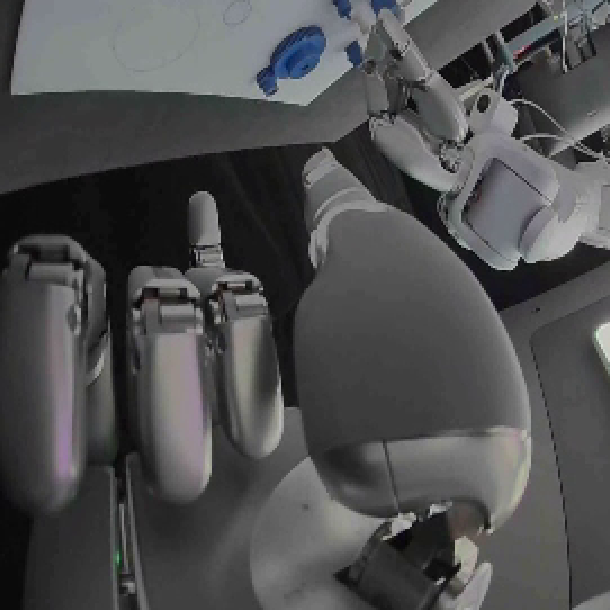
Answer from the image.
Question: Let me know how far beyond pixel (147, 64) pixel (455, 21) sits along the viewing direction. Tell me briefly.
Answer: Estimated 8.2 inches.

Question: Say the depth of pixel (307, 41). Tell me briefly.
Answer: Looks like 9.3 inches.

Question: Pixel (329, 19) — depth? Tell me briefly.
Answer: Approximately 9.2 inches.

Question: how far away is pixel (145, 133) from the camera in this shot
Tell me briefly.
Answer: About 10.2 inches from the camera.

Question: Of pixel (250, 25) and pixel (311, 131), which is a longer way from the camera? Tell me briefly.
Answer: The more distant is pixel (311, 131).

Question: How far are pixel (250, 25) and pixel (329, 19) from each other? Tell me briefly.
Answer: Somewhere around 3.6 inches.

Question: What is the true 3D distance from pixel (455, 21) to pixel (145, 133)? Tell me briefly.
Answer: Estimated: 19.7 inches.

